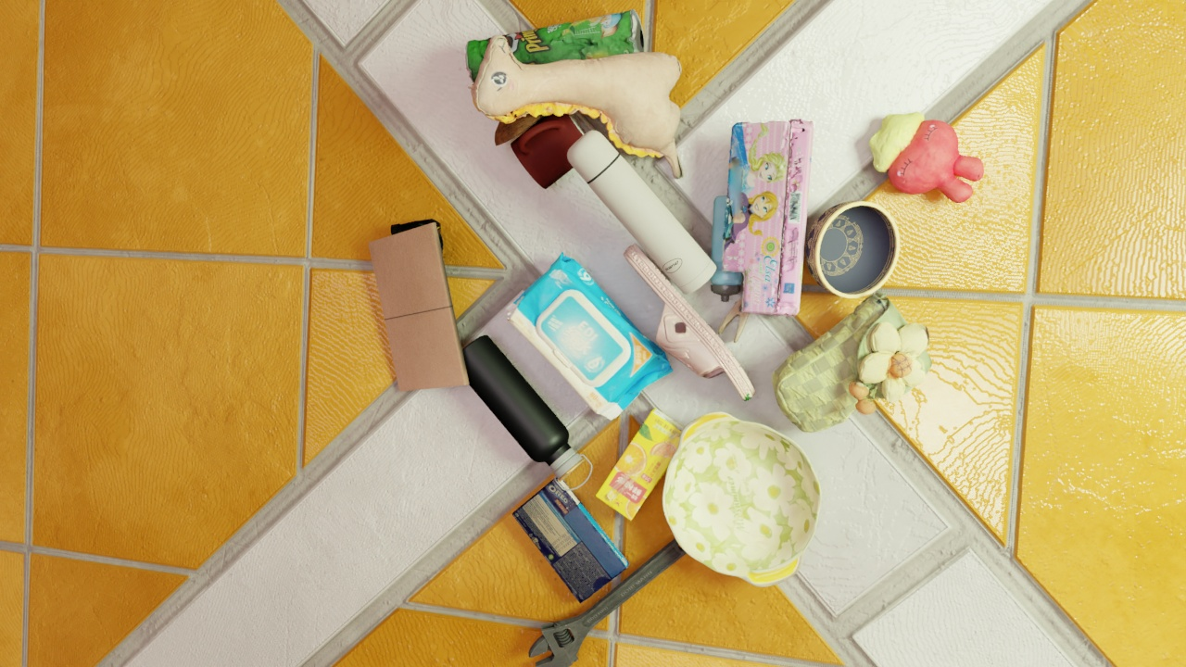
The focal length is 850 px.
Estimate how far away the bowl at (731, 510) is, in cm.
104.9
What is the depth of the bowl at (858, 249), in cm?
100.5
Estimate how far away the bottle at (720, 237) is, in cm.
105.3
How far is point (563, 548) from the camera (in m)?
1.105
